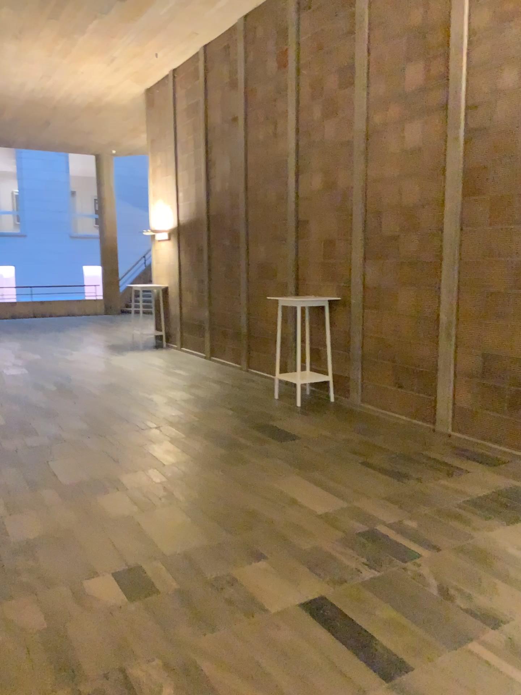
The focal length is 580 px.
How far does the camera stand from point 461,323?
4.89 metres

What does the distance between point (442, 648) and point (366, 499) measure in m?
1.46

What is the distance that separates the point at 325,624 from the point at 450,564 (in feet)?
2.76

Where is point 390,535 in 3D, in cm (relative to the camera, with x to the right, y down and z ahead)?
(75, 111, 328)

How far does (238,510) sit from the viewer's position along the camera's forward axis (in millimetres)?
3598

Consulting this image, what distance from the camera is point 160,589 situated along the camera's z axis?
2736mm

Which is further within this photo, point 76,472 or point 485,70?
point 485,70

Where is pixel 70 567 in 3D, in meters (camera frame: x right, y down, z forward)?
(-0.96, 1.16, 2.93)

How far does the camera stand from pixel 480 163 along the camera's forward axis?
461 cm

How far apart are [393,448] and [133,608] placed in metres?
2.78

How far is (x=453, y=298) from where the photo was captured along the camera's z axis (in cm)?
491

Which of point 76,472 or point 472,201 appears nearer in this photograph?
point 76,472

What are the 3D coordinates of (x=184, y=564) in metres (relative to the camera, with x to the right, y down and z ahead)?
(-0.38, 1.15, 2.95)

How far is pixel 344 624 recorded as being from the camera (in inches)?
97.8

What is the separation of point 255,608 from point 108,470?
2026 mm

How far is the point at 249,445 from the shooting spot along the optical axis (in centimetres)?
483

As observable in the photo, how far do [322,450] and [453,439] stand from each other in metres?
1.16

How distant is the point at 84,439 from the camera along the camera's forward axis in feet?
16.1

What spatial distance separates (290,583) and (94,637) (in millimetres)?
928

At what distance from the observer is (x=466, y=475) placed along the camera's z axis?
419cm
